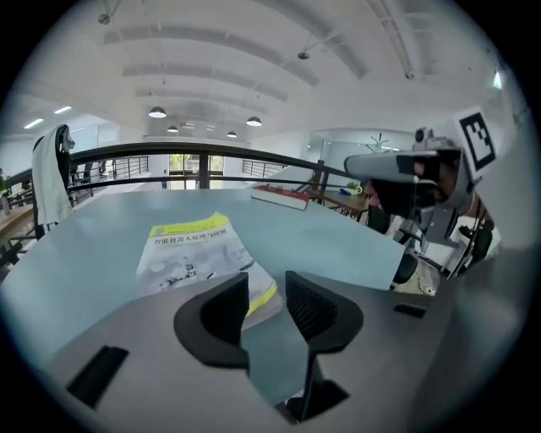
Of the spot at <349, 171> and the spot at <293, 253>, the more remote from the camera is the spot at <293, 253>.
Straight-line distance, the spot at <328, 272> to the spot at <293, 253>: 86 millimetres.
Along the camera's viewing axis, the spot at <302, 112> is 3596 millimetres out.
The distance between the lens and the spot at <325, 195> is 1210 millimetres.
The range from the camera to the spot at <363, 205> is 1022 millimetres.
